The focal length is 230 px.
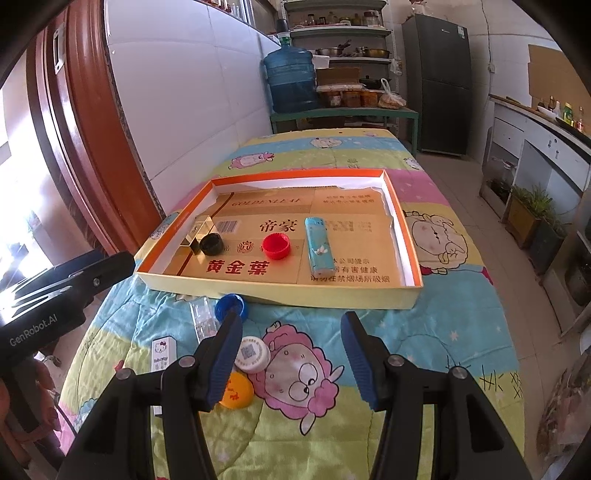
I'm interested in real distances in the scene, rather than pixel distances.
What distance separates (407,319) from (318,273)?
9.5 centimetres

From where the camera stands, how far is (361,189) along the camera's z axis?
33.5 cm

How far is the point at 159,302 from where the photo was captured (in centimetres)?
22.7

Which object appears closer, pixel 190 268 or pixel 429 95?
pixel 190 268

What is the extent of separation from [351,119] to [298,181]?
5.854ft

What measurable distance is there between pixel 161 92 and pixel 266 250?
1.384 ft

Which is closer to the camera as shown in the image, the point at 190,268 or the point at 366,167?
the point at 190,268

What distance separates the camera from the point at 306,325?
18.8 cm

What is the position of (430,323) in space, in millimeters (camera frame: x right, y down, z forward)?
(120, 58, 168)

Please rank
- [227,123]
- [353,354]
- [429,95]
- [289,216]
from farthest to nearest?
[429,95], [227,123], [289,216], [353,354]

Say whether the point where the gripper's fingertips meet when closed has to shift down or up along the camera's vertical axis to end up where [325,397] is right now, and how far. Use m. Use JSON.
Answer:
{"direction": "down", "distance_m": 0.065}

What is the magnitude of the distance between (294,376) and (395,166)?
423 millimetres

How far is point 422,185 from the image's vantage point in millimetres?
337

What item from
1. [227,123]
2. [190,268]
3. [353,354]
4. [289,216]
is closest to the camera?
[353,354]

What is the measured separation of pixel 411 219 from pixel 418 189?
0.097 meters

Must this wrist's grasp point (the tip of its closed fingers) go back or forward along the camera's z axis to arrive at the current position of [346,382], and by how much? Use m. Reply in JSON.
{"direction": "forward", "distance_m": 0.019}

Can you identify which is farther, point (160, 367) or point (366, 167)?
point (366, 167)

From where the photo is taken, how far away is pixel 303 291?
0.602 feet

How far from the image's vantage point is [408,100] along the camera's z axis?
164.7 centimetres

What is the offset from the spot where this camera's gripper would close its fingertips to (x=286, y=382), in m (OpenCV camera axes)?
(-0.007, 0.059, 0.026)

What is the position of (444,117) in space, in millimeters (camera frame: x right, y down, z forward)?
(1423, -1324, 1471)

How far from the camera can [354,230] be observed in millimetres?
263

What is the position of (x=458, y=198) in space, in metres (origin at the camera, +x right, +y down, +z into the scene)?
(1.107, -0.397, 1.188)

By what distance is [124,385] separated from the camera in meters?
0.055

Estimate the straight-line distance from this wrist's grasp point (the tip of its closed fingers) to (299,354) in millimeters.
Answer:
58

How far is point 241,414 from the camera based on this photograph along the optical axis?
5.45 inches

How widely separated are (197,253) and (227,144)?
1.657 ft
